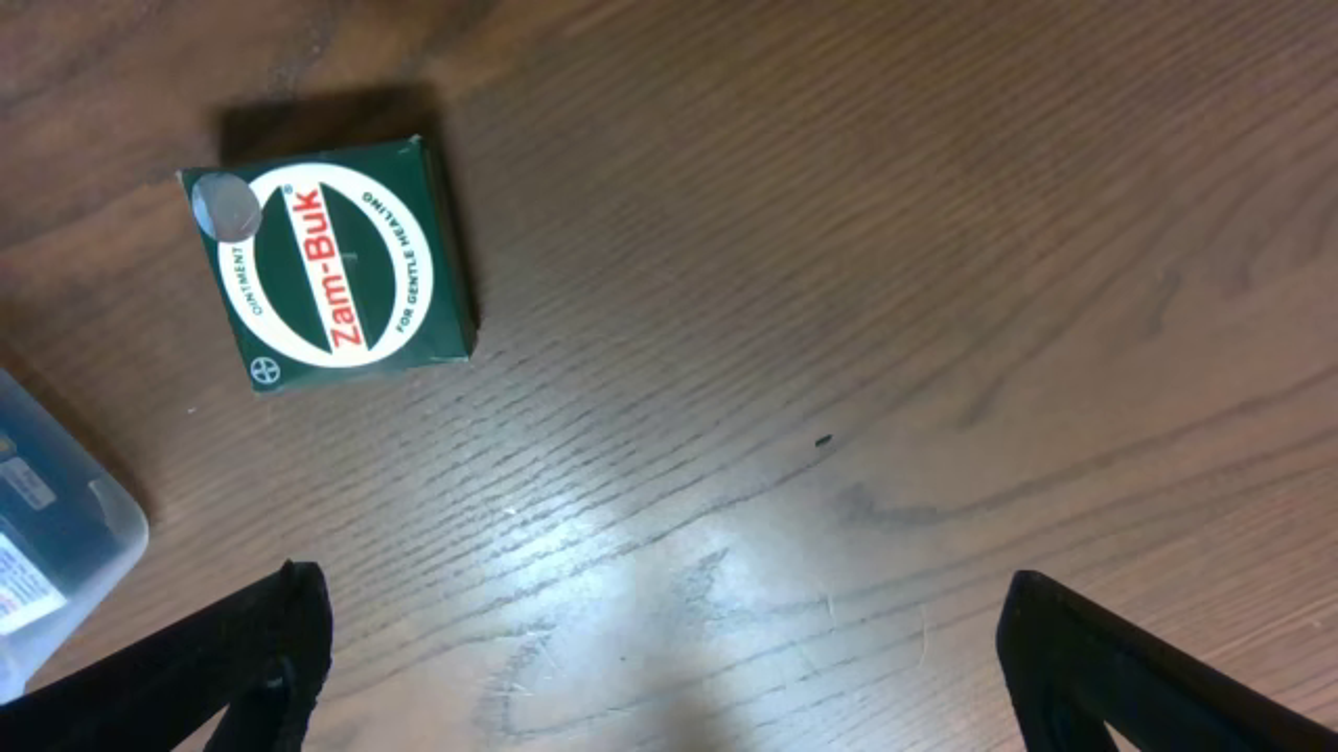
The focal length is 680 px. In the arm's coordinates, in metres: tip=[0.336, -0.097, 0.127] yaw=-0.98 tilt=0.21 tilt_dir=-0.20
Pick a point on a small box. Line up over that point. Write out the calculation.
Small box: at (341, 283)
Going straight down, the gripper lands at: (603, 360)
Gap right in the picture ~ -0.072 m
Gap up in the picture ~ 0.031 m
Picture right, in the arm's axes = (cos(yaw), sin(yaw)) = (cos(-0.98), sin(-0.98)) = (0.557, -0.830)
Picture up, in the arm's axes = (-sin(yaw), cos(yaw)) = (0.830, 0.557)
Move = gap right * picture right + gap up * picture up = -0.072 * (0.557, -0.830) + 0.031 * (0.830, 0.557) = (-0.014, 0.077) m
New position = tip + move = (0.336, -0.097) + (-0.014, 0.077) = (0.322, -0.020) m
Distance to move = sqrt((-0.014)**2 + 0.077**2) = 0.078 m
Lined up already (within 0.02 m)? 0.078 >= 0.02, so no
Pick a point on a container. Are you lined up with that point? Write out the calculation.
Container: at (72, 519)
Going straight down, the gripper lands at: (603, 360)
Gap right in the picture ~ -0.162 m
Gap up in the picture ~ -0.041 m
Picture right, in the arm's axes = (cos(yaw), sin(yaw)) = (cos(-0.98), sin(-0.98)) = (0.557, -0.830)
Picture up, in the arm's axes = (-sin(yaw), cos(yaw)) = (0.830, 0.557)
Move = gap right * picture right + gap up * picture up = -0.162 * (0.557, -0.830) + (-0.041) * (0.830, 0.557) = (-0.124, 0.112) m
New position = tip + move = (0.336, -0.097) + (-0.124, 0.112) = (0.212, 0.015) m
Distance to move = sqrt((-0.124)**2 + 0.112**2) = 0.167 m
Lined up (within 0.02 m)? 0.167 >= 0.02, so no
